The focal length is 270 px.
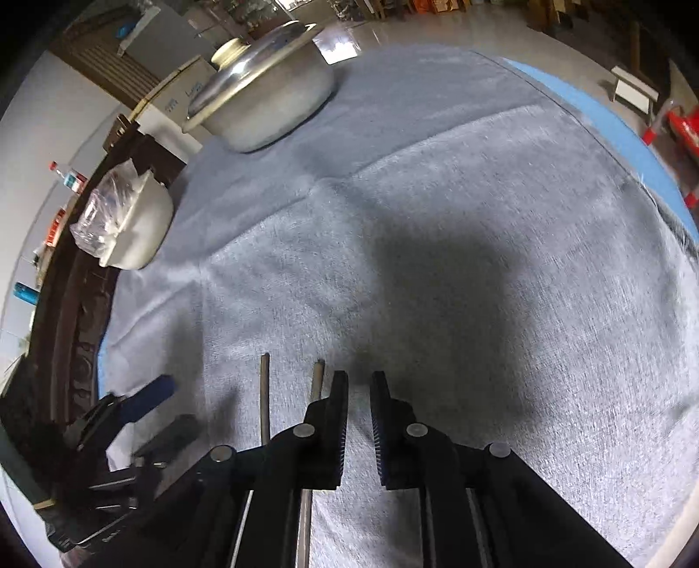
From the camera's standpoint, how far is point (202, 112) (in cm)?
19.7

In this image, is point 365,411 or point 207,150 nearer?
point 365,411

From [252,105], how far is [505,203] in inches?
10.22

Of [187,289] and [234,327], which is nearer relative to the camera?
[234,327]

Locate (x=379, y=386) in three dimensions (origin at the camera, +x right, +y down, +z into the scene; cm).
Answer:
(1.1, 3.3, 10.9)

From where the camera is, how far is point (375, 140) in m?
0.20

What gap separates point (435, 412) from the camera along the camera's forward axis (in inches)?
4.74

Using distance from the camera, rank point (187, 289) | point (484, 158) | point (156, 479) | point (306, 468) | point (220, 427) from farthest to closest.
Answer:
point (187, 289)
point (220, 427)
point (484, 158)
point (156, 479)
point (306, 468)

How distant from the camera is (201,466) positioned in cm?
6.0

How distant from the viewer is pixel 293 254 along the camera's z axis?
7.54 inches

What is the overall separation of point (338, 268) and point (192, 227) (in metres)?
0.25

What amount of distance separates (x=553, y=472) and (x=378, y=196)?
198mm

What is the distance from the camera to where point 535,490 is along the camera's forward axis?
47 mm

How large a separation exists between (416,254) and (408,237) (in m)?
0.01

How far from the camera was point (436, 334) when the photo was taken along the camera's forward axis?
0.13m

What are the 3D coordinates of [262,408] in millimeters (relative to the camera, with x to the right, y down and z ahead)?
(-61, 67, 164)

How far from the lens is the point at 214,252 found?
246mm
